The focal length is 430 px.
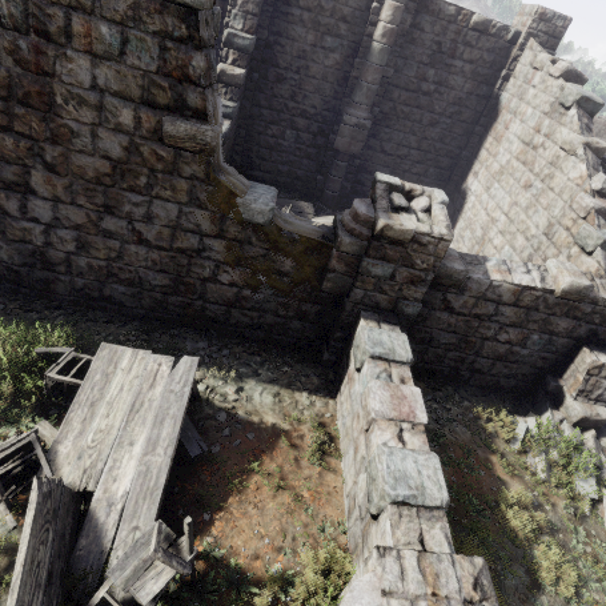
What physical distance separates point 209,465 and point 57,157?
5070 mm

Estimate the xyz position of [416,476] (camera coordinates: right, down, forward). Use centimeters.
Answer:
(138, 205, 523)

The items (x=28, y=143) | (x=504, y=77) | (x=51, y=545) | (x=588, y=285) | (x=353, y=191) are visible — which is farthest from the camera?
(x=353, y=191)

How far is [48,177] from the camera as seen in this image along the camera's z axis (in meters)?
6.83

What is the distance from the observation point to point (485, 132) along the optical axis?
14.3m

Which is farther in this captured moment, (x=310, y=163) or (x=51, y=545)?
(x=310, y=163)

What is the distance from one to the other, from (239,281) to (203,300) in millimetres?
826

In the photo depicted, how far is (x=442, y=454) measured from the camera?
771cm

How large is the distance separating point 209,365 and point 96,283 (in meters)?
2.51

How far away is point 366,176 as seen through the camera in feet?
52.9

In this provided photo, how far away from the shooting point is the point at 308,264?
7.60 metres

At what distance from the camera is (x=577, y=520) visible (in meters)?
7.26

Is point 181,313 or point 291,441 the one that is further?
point 181,313

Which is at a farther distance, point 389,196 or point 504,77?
point 504,77

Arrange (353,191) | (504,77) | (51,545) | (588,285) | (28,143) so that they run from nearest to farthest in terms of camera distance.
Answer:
(51,545) < (28,143) < (588,285) < (504,77) < (353,191)

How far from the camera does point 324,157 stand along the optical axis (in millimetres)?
15508

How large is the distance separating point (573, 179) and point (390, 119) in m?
7.24

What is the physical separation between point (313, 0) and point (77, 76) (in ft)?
32.6

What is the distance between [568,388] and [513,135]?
8.04 m

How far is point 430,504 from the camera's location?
5041mm

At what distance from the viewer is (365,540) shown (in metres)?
5.45

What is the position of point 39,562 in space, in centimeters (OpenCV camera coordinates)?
(-253, 249, 472)

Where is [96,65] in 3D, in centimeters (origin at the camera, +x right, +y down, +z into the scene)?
(-278, -324, 578)
